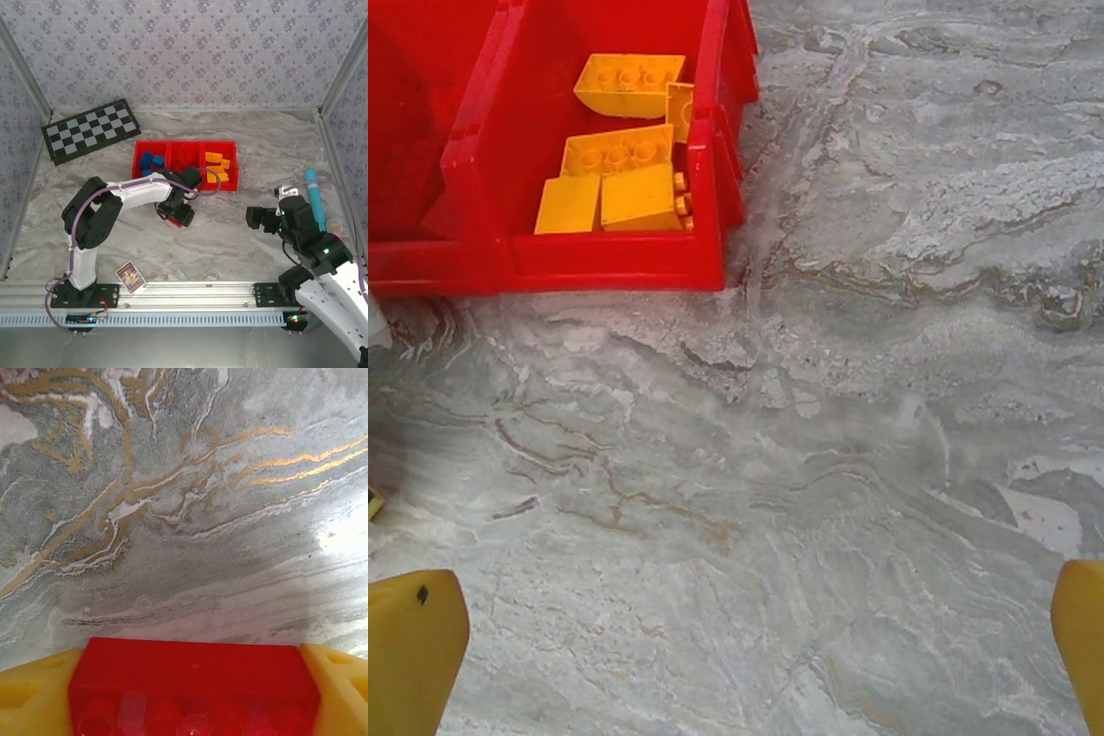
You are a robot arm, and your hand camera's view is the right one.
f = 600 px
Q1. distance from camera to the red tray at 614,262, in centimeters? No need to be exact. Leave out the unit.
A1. 28

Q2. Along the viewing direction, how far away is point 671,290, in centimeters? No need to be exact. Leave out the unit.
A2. 29

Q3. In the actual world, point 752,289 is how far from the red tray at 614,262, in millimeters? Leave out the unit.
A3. 71

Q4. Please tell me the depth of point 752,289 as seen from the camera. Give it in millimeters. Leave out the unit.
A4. 309

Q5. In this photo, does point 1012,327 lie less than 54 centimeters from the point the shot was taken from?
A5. yes

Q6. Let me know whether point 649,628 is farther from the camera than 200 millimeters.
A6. yes

